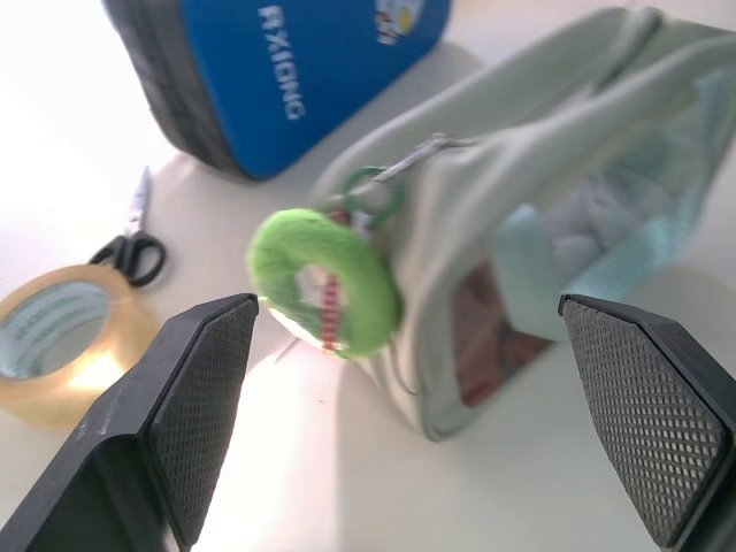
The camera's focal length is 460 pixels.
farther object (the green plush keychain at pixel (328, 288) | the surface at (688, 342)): the green plush keychain at pixel (328, 288)
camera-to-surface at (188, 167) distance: 46 cm
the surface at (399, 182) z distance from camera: 18 cm
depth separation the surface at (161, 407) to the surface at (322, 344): 14 cm
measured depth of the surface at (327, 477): 24 cm
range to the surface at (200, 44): 31 cm
